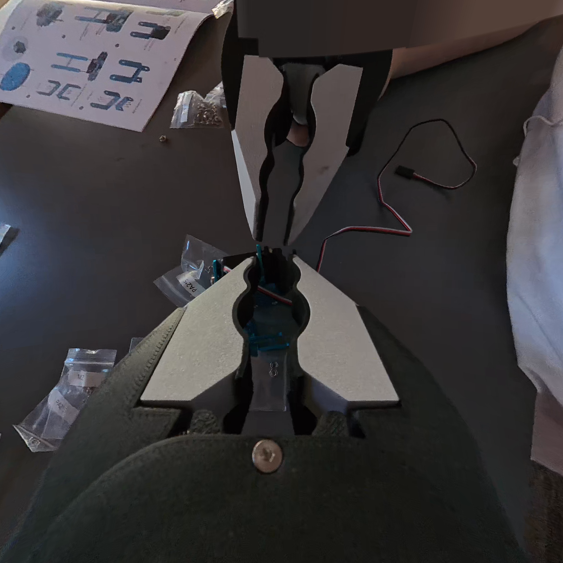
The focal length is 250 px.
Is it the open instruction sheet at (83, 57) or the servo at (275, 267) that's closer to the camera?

servo

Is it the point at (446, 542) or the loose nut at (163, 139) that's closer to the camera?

point at (446, 542)

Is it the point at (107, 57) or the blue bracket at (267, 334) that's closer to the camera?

blue bracket at (267, 334)

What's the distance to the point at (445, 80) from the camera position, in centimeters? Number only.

26.0

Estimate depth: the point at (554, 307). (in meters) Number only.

0.152

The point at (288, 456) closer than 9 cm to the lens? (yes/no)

Yes.

